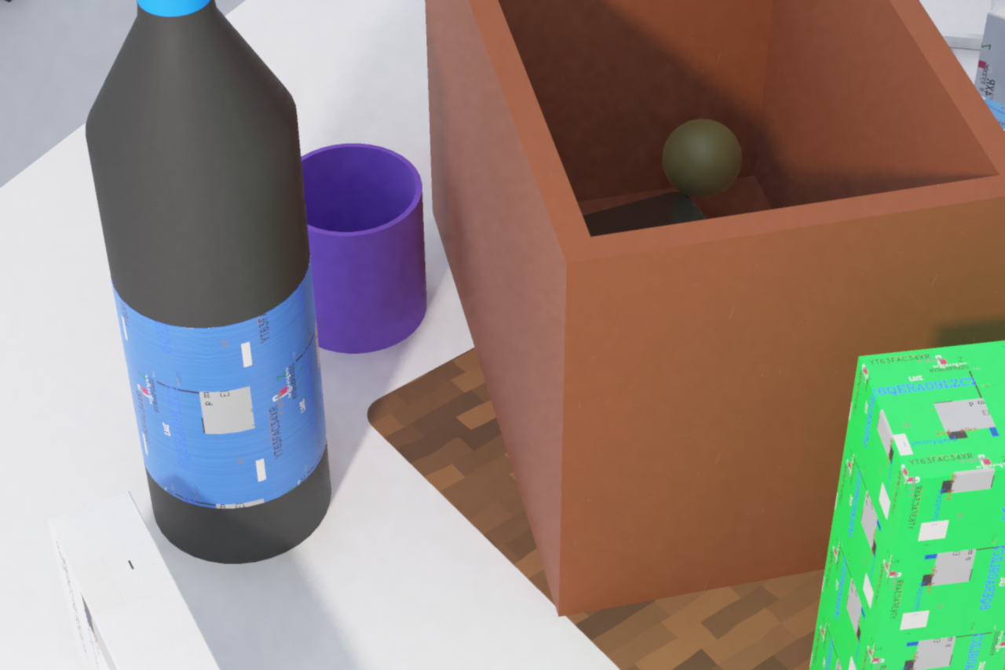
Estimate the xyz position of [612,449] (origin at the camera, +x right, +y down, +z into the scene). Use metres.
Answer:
(0.048, 0.050, 0.898)

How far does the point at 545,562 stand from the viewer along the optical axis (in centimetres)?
98.2

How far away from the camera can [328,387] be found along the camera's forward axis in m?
1.08

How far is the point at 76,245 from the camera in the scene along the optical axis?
1.16 metres

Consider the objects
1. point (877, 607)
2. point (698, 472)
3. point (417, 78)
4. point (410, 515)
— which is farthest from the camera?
point (417, 78)

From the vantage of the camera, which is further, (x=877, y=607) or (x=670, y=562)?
(x=670, y=562)

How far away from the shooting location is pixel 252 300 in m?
0.89

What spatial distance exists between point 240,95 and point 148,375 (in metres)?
0.15

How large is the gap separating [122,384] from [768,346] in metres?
0.37

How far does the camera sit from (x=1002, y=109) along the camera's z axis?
1.19m

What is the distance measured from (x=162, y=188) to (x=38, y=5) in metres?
2.02

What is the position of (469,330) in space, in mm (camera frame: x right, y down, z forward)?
(-18, -2, 1112)

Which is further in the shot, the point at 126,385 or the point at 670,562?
the point at 126,385

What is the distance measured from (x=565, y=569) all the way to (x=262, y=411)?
15.5cm

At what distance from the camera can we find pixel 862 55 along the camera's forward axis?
993mm

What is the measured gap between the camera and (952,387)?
2.555 feet

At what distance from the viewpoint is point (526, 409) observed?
967 mm
